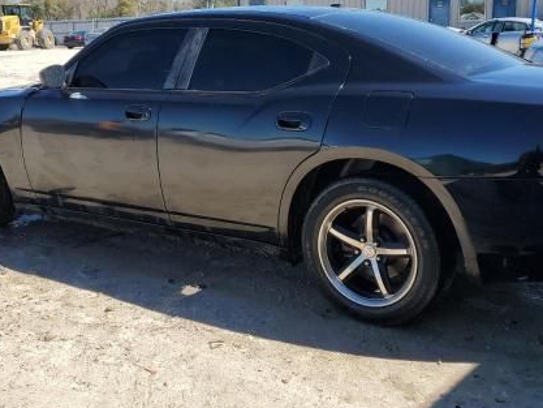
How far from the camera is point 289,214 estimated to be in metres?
3.49

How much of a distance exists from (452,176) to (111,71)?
238cm

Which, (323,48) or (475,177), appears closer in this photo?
(475,177)

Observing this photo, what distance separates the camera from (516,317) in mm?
3388

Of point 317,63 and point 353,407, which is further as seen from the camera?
point 317,63

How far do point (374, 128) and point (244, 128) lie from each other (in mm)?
757

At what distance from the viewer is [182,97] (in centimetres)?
378

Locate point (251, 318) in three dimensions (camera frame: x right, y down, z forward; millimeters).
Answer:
(-104, 617, 3540)

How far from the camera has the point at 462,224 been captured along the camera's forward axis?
2.96 metres

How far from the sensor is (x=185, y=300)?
3791 millimetres

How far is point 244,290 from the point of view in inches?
154

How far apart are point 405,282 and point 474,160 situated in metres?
0.73

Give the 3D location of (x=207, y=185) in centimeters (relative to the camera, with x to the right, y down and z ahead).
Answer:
(-36, -10, 369)

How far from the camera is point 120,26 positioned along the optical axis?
421 cm

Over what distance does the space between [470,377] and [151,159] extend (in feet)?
7.03

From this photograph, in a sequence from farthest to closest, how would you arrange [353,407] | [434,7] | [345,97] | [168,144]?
[434,7] > [168,144] > [345,97] > [353,407]

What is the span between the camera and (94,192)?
4.24 meters

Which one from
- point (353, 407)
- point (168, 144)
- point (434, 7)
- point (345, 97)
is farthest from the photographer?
point (434, 7)

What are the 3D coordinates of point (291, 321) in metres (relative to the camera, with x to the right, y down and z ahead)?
(0.11, 0.62, 3.49)

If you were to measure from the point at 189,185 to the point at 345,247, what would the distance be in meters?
0.99

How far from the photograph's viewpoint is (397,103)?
306cm

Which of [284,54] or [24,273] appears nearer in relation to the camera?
[284,54]

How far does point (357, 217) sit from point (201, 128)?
1.01 metres
